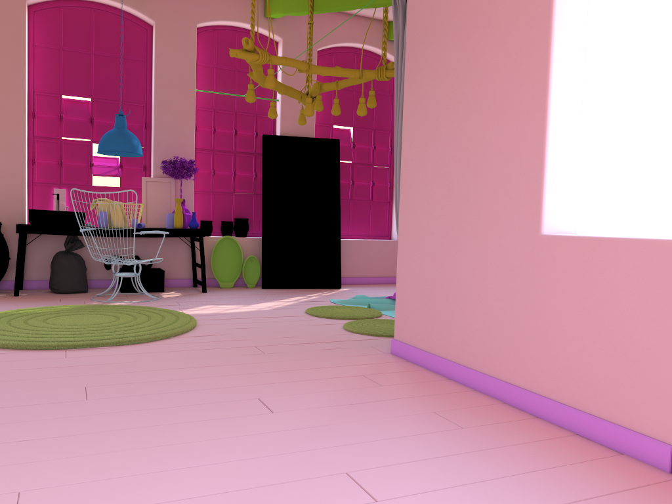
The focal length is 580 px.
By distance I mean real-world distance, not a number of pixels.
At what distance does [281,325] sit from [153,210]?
3.35 metres

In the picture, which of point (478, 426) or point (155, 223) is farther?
point (155, 223)

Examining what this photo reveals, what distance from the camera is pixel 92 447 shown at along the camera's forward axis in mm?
2378

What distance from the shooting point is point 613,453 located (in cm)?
250

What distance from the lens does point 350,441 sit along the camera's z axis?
253 centimetres

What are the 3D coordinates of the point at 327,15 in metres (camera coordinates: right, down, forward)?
(-0.13, -3.63, 8.68)

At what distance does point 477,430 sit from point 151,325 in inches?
120

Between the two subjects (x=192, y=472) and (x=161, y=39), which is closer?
(x=192, y=472)

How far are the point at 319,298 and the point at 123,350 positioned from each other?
135 inches

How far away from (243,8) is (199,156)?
216 centimetres

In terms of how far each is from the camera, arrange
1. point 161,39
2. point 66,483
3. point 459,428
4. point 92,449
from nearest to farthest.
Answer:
point 66,483
point 92,449
point 459,428
point 161,39

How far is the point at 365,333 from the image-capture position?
196 inches

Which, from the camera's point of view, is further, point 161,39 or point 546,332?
point 161,39

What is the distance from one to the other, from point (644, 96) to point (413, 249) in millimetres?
1663

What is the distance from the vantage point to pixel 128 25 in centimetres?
775

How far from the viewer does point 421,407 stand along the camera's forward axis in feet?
9.96

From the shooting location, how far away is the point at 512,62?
316 cm

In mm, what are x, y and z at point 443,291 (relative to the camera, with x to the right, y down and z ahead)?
(690, 207, 3720)

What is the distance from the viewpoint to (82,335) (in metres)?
4.33

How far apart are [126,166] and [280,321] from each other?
3.74 m

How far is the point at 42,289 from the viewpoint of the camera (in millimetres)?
7319

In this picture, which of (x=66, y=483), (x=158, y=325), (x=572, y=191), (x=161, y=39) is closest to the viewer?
(x=66, y=483)

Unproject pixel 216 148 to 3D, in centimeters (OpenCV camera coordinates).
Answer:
(-172, -158, 834)
